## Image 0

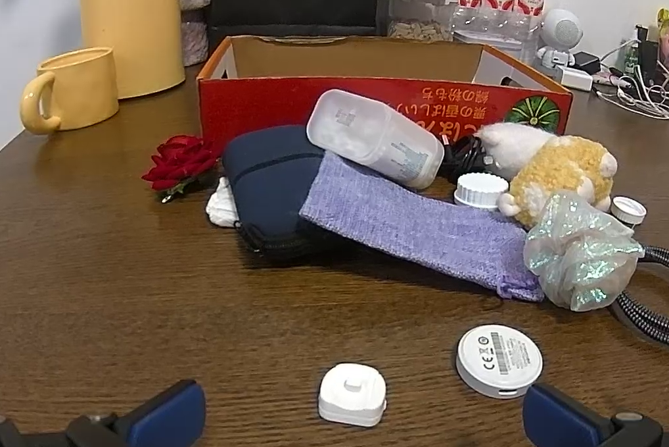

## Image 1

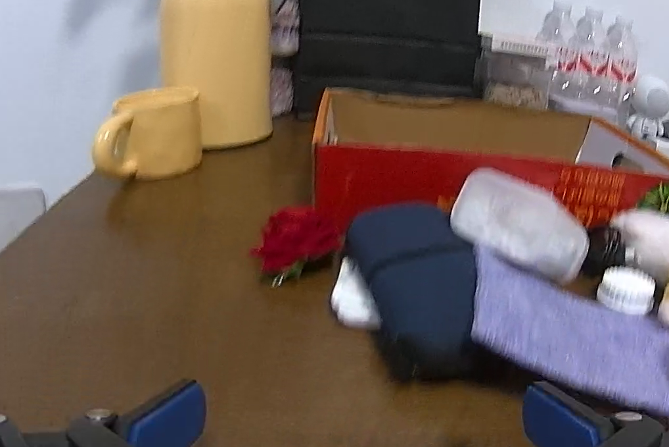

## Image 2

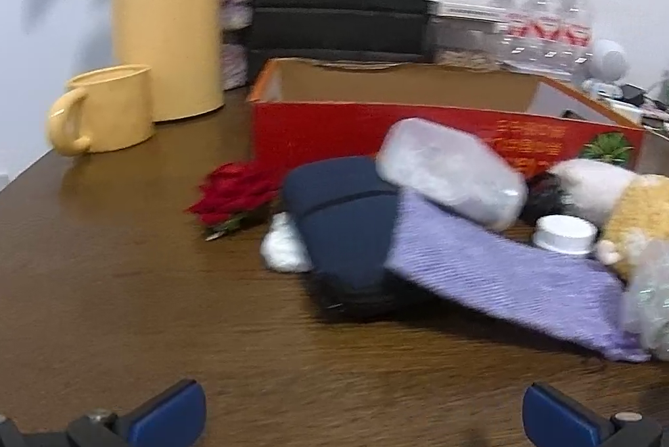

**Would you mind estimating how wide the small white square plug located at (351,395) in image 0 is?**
Something like 1.1 in.

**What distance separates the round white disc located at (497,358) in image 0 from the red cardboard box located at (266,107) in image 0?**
Best guess: 10.5 in.

